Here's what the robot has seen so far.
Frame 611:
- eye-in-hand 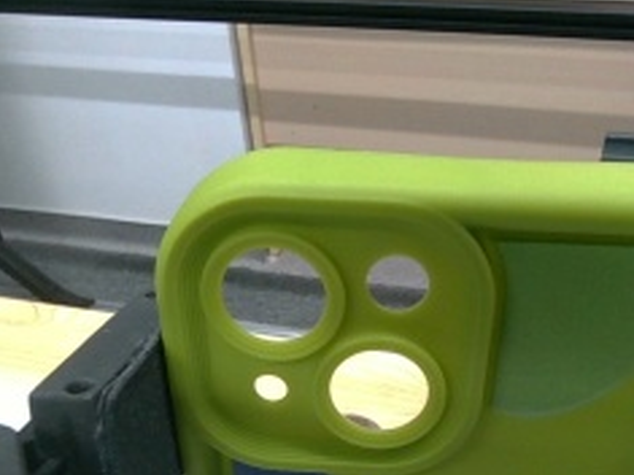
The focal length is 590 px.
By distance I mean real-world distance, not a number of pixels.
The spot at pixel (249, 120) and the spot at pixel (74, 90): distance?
442 millimetres.
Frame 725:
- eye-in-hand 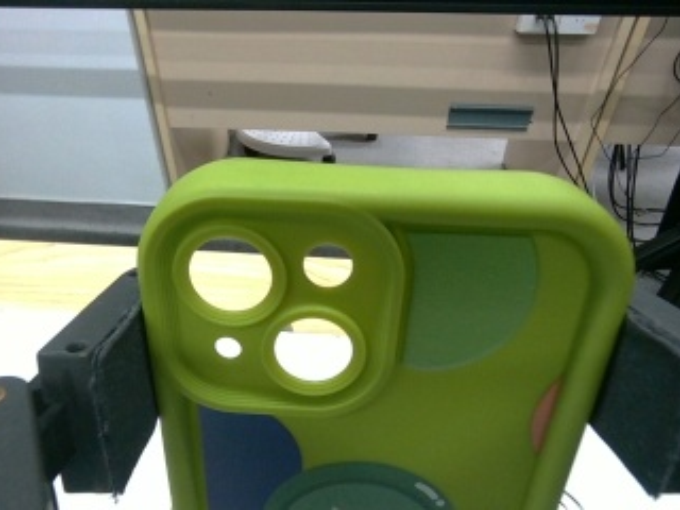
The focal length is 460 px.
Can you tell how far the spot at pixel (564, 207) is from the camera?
57 millimetres.
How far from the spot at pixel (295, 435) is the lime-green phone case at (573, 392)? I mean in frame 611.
36 millimetres.
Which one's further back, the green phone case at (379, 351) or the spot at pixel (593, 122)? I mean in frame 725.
The spot at pixel (593, 122).
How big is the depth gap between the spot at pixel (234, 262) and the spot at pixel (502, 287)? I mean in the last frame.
275 millimetres.
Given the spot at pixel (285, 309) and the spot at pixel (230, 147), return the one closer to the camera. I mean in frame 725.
The spot at pixel (285, 309).
